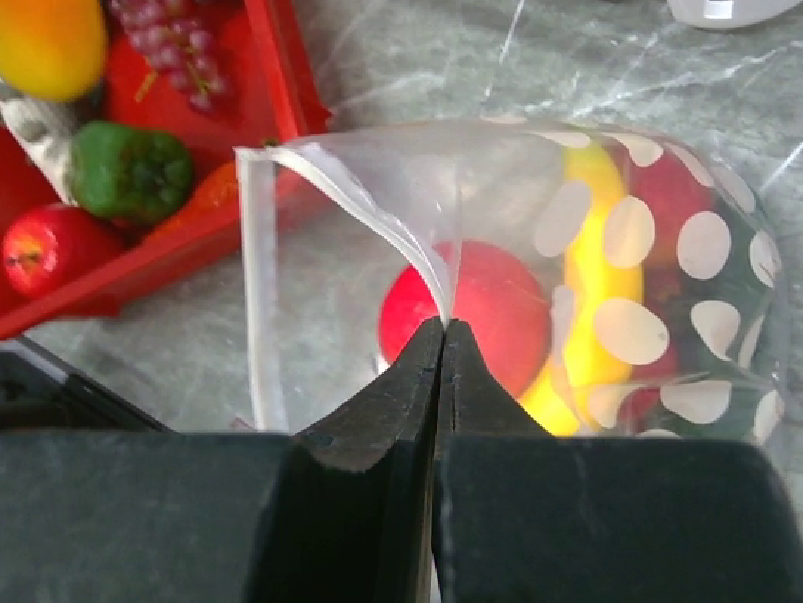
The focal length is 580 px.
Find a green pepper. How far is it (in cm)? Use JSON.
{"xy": [132, 173], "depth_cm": 40.3}
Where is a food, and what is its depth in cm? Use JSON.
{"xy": [56, 243], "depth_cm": 41.1}
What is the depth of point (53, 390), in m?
0.473
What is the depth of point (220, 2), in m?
0.450
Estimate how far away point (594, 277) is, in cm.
21.5
